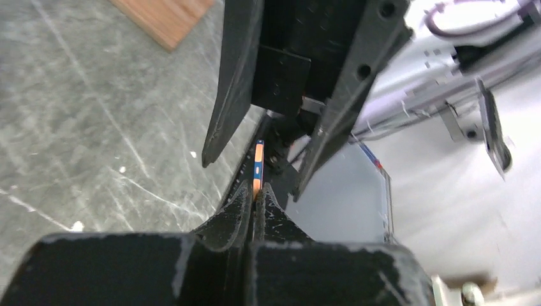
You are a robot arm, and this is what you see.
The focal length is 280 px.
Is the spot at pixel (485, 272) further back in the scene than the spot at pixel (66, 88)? Yes
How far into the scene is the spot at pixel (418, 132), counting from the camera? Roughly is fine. 100 cm
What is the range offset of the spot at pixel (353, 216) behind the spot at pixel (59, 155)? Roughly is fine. 42 cm
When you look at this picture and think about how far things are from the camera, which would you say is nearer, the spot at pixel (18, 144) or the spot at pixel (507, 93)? The spot at pixel (18, 144)
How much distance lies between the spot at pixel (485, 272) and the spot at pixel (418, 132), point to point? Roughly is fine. 84 cm
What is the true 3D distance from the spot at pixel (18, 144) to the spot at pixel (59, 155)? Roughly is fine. 3 cm
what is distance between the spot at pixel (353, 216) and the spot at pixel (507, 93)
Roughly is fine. 62 cm
